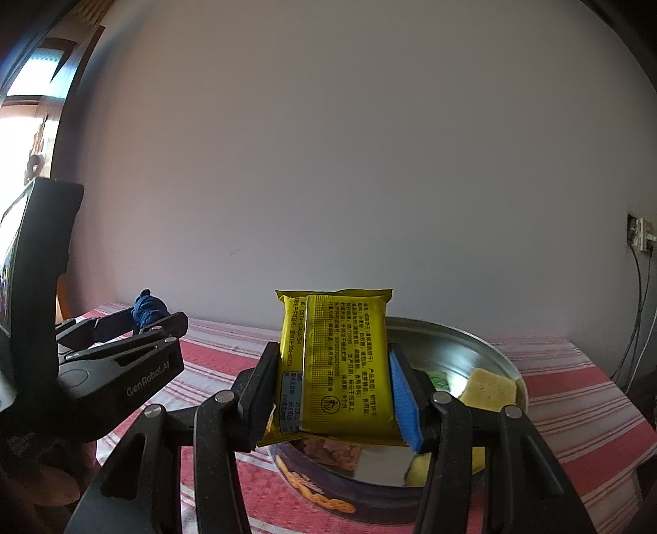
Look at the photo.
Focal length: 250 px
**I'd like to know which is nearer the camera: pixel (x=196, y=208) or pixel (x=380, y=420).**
pixel (x=380, y=420)

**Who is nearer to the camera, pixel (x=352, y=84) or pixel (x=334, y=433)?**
pixel (x=334, y=433)

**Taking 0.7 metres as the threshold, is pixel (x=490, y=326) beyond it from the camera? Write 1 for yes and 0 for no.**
0

